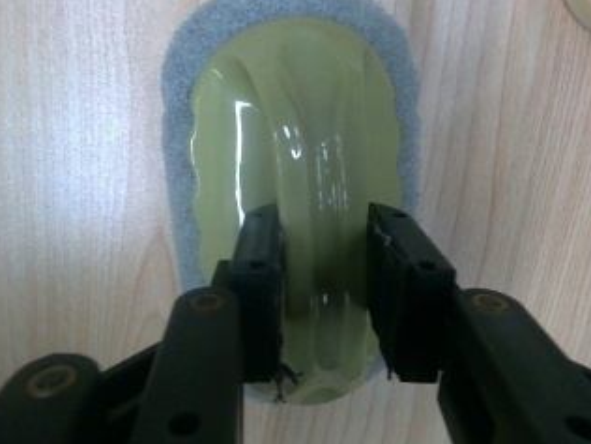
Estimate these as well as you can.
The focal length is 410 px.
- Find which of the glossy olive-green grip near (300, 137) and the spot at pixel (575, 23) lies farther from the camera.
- The spot at pixel (575, 23).
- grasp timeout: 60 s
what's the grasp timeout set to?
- 60 s
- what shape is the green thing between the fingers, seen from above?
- It's roughly an elongated oval with wavy edges and a raised ridge down the middle.
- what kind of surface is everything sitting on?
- It's a light-coloured surface with a wood-grain pattern.
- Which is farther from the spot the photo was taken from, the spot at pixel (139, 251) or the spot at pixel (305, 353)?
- The spot at pixel (139, 251).
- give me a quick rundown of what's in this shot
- Two black gripper fingers are on either side of the raised ridge of a glossy olive-green scrubber with a grey-blue pad underneath. It's on a pale wood-grain surface, and the edge of another beige item just shows in the top right corner.
